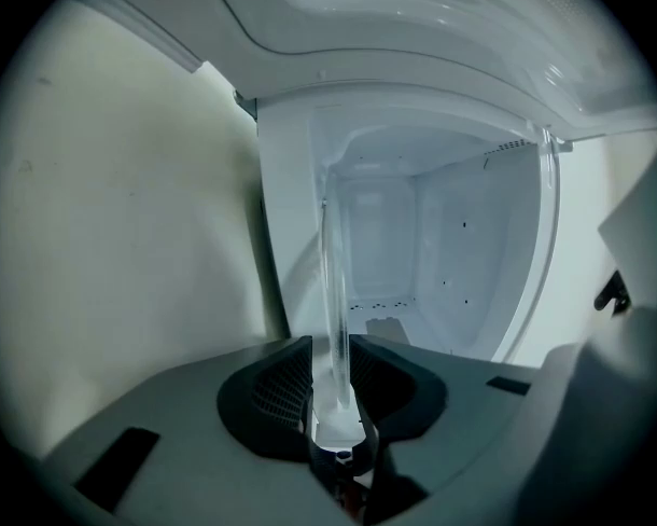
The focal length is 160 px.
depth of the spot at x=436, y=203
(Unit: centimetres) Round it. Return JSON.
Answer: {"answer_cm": 21}
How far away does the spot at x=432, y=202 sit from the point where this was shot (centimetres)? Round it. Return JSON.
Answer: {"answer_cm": 22}
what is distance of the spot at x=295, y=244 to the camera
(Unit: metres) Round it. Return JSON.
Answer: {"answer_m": 0.11}
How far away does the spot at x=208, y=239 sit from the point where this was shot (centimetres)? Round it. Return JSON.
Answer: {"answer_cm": 8}
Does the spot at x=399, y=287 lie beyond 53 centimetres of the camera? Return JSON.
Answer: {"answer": false}
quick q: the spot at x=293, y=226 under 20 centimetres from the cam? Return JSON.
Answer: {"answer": true}
